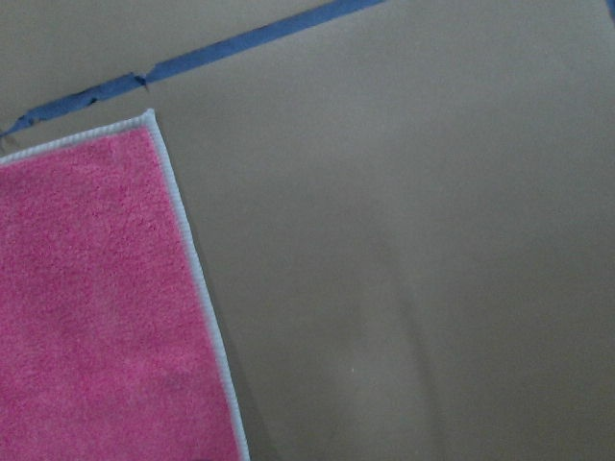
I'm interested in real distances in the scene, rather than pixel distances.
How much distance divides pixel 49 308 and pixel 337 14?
0.235m

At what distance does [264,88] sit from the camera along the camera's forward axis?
0.256 m

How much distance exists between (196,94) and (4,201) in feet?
0.414

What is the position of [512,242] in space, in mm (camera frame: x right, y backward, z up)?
(114, -247, -7)

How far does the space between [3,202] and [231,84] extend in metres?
0.147

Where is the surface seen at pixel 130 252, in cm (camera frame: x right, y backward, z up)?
(-10.1, -25.0, -1.3)

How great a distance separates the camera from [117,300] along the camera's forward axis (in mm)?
249

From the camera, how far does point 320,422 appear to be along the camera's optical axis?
0.244 metres

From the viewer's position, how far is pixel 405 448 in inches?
9.52

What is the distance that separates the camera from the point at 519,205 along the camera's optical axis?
24.9 cm

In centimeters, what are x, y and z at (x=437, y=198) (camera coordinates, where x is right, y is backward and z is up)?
(7.2, -25.0, 1.7)

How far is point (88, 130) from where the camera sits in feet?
0.842

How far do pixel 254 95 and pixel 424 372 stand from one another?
7.19 inches

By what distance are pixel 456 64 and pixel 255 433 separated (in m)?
0.236

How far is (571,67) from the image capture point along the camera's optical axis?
252mm

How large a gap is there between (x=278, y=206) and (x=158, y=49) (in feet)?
0.381

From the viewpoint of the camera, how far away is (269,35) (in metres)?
0.258

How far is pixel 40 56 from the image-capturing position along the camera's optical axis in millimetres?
261
